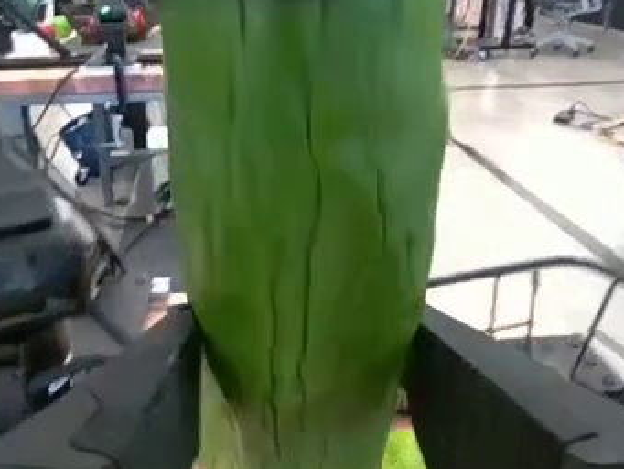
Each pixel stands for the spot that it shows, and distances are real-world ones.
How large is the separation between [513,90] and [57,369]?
5.165 m

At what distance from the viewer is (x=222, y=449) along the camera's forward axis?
0.354ft

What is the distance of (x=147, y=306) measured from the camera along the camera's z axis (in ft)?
1.576

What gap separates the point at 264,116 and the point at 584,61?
19.942 feet

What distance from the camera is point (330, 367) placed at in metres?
0.094

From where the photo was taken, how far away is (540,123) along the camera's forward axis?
13.718 ft

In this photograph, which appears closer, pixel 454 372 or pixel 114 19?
pixel 454 372

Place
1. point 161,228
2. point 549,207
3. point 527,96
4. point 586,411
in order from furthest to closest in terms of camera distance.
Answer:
point 527,96 > point 549,207 > point 161,228 > point 586,411

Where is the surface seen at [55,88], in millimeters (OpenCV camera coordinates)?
(-660, -375, 1453)

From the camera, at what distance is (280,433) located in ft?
0.328

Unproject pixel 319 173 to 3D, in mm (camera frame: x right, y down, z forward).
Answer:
(1, -8, 78)

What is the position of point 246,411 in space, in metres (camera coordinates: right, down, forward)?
(-0.011, 0.030, 0.099)

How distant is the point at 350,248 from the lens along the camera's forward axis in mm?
84

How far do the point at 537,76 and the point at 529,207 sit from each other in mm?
2875

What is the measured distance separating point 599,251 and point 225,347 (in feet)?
8.817

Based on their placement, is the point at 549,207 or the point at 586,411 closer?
the point at 586,411

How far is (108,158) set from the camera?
2.784m

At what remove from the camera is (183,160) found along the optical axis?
3.25 inches

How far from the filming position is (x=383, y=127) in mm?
77

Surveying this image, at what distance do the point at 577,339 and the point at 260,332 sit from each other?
416mm

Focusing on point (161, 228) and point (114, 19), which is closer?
point (114, 19)

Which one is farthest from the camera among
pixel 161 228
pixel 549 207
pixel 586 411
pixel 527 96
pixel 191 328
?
pixel 527 96

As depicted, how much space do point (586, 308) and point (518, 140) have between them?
200.2 centimetres
